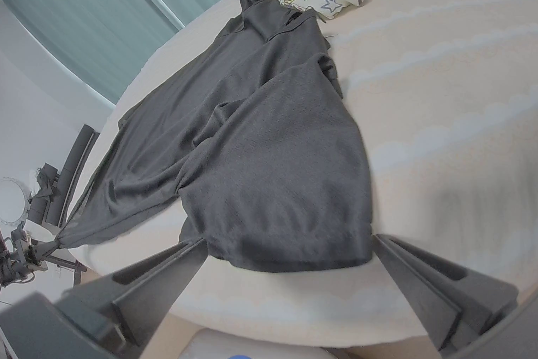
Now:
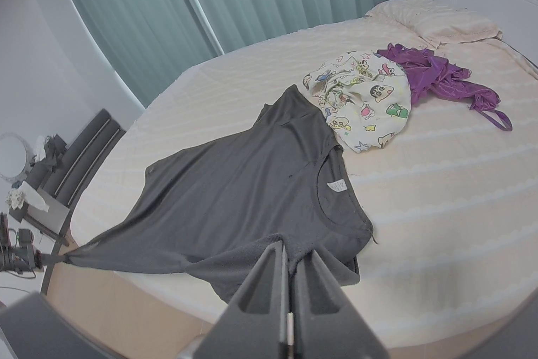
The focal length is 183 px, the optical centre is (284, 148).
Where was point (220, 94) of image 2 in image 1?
[177, 52]
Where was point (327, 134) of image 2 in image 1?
[285, 13]
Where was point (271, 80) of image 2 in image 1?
[226, 17]
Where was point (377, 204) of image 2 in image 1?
[376, 53]
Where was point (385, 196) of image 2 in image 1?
[384, 42]
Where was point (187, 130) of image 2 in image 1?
[146, 94]
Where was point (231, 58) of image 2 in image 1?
[190, 25]
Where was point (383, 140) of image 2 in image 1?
out of view
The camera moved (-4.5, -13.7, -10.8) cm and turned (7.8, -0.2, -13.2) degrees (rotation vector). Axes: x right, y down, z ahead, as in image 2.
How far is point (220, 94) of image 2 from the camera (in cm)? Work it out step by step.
Match in image 1: (177, 52)
Lens distortion: too large to triangulate
Depth ≈ 75.0 cm
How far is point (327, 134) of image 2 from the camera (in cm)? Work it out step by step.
Match in image 1: (285, 13)
Lens distortion: too large to triangulate
Depth ≈ 37.5 cm
